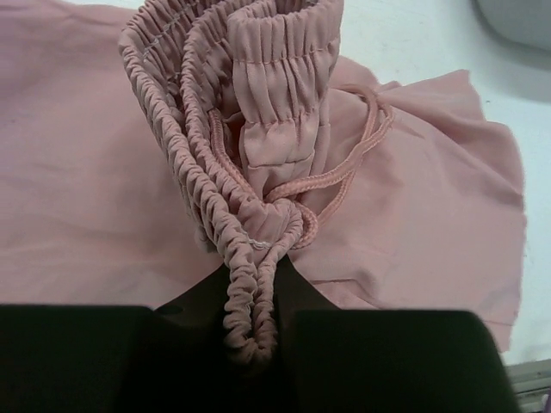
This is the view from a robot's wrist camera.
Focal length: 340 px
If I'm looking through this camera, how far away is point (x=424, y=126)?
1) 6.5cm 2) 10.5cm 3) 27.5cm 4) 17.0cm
3
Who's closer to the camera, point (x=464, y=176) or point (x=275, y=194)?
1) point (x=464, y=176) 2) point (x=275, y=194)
2
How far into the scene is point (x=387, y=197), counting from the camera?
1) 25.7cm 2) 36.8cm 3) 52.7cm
1
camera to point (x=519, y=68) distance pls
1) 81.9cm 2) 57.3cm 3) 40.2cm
3
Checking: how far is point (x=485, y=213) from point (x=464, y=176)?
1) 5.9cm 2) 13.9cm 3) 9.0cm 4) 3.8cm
4
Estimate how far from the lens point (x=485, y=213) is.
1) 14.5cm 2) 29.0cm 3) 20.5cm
2
